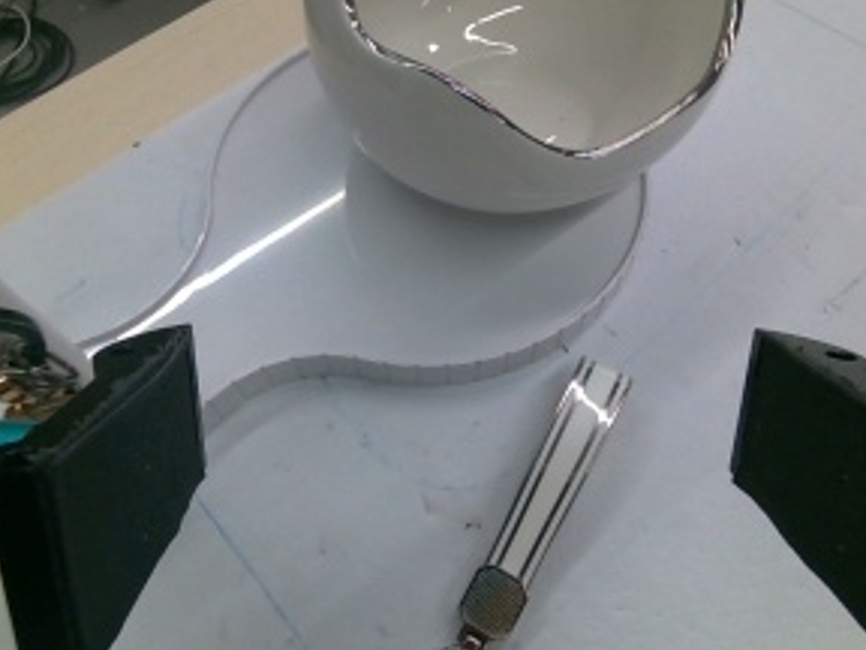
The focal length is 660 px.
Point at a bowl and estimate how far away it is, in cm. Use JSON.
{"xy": [521, 79], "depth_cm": 24.9}
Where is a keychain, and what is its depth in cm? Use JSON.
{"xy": [494, 600], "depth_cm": 18.5}
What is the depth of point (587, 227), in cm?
23.7
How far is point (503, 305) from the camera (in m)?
0.224
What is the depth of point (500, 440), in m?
0.216
